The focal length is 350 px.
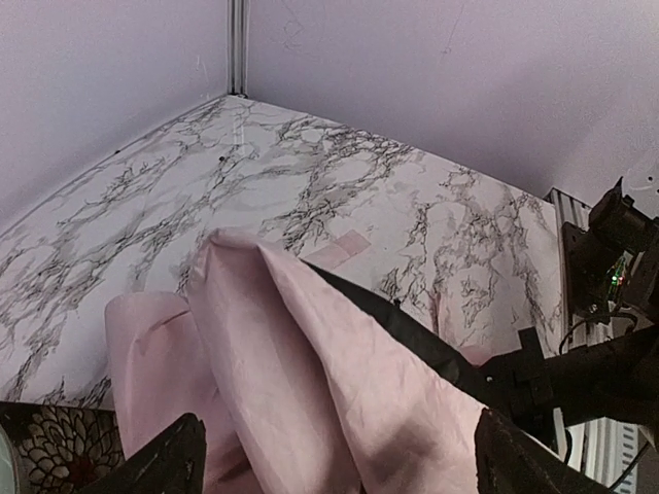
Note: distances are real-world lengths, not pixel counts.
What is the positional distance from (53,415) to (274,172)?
40.8 centimetres

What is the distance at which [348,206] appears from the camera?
45.0 cm

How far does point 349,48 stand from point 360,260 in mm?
455

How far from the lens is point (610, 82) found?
0.41 m

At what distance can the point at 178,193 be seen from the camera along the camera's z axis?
43.3cm

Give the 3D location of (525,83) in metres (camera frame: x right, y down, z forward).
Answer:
(0.328, -0.294, 0.490)

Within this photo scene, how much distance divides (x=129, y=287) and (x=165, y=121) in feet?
1.34

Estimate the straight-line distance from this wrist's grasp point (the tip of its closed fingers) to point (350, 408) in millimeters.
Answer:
14

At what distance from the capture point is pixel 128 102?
50.2 cm

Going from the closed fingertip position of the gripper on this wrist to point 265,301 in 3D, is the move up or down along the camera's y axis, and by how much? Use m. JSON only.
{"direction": "up", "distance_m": 0.036}

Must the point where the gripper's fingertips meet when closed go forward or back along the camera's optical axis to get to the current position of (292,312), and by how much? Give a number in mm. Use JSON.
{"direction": "forward", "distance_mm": 22}

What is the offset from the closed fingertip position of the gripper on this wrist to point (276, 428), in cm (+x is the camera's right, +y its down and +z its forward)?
(-2.2, 0.8, 1.7)

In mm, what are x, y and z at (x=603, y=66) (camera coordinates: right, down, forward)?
(446, -312, 400)

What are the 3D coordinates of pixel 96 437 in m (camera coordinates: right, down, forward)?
(-0.186, 0.143, 0.199)

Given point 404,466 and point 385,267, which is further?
point 385,267

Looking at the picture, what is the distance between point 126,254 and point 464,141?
0.59 m

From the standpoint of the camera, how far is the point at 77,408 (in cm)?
20.2

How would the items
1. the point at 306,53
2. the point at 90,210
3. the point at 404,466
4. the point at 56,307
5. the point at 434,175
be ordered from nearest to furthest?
the point at 404,466 < the point at 56,307 < the point at 90,210 < the point at 434,175 < the point at 306,53

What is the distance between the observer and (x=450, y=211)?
1.538 ft

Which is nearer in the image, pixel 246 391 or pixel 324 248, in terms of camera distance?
pixel 246 391

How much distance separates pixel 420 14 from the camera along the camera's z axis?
0.50m

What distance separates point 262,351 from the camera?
119 mm

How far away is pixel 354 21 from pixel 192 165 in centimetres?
40.1

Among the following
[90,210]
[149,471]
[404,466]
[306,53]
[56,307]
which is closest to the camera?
[149,471]

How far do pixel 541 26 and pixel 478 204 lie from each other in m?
0.33

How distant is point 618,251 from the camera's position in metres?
0.36

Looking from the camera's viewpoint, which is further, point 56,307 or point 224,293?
point 56,307
